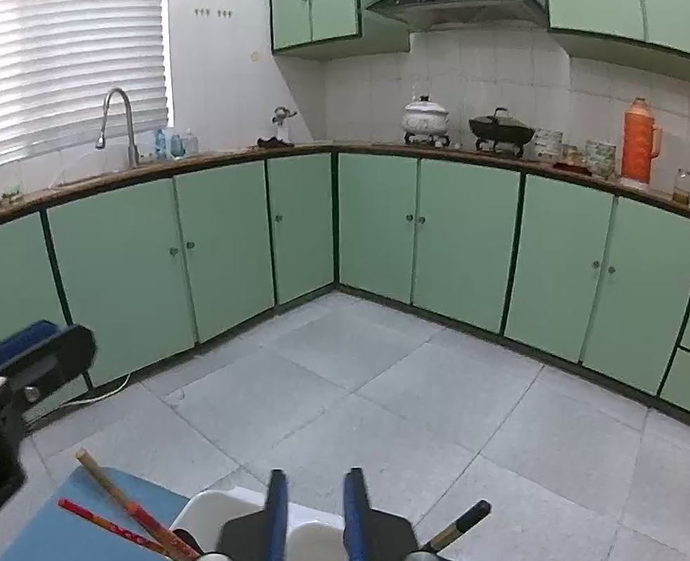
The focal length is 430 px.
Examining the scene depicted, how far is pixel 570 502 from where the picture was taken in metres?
0.950

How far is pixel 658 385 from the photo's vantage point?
51.10 inches

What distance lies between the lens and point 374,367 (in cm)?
160.7

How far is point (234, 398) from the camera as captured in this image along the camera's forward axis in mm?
1409

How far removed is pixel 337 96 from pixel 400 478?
2.320 m

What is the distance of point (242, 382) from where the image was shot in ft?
4.903

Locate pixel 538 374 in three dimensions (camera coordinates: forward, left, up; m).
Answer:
(1.566, -0.778, -0.342)

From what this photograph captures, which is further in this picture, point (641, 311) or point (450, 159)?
point (450, 159)

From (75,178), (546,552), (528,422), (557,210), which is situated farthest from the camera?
(75,178)

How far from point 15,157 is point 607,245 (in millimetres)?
2306

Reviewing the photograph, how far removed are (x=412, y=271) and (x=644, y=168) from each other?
3.727ft

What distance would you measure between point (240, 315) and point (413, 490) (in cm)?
109.7

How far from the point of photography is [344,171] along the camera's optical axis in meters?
2.067

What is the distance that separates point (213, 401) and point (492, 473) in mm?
942

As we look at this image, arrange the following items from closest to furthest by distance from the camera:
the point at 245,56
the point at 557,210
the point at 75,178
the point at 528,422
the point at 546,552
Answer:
1. the point at 546,552
2. the point at 528,422
3. the point at 557,210
4. the point at 75,178
5. the point at 245,56

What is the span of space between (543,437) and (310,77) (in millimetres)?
2365

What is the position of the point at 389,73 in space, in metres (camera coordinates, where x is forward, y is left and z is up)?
(2.327, -0.274, 1.238)

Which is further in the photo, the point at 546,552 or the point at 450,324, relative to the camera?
the point at 450,324

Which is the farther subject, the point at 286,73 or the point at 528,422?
the point at 286,73

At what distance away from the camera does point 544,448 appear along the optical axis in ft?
3.820

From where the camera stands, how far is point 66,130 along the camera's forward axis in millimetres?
1506

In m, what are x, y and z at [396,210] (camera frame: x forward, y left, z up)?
(1.941, -0.235, 0.324)

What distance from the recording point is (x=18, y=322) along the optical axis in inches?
42.66
